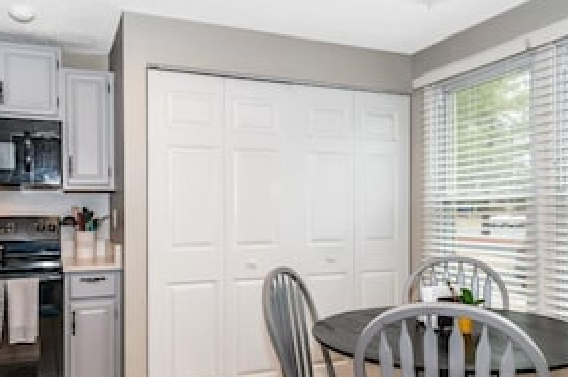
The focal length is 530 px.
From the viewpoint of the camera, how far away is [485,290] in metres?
2.80

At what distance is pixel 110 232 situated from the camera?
3.74m

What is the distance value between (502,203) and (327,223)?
3.61 ft

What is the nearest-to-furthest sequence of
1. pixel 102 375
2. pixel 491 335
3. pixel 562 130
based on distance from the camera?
pixel 491 335, pixel 562 130, pixel 102 375

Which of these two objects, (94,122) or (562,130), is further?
(94,122)

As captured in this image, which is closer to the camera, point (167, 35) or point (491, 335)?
point (491, 335)

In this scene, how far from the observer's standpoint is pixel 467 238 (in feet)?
11.0

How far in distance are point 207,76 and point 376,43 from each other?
1.21 metres

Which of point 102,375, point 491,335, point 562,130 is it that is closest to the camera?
point 491,335

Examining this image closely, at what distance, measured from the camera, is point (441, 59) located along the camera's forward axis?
3.62 metres

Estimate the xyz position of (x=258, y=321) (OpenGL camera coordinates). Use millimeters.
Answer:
(-160, -856, -3327)

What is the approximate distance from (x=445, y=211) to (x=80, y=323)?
245 centimetres

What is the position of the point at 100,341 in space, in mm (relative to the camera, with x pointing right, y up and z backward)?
(-1130, -952, -3210)

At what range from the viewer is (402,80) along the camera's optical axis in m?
3.86

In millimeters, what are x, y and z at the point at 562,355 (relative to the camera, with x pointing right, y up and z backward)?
(958, -578, -1777)

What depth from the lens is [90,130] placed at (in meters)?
3.58

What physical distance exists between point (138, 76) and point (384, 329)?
2.23 meters

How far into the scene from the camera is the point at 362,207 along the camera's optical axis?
12.1 feet

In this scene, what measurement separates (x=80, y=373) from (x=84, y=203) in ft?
4.03

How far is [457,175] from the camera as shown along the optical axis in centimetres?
348

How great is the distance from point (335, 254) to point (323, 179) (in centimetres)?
52

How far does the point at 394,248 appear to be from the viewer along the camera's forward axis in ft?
12.4
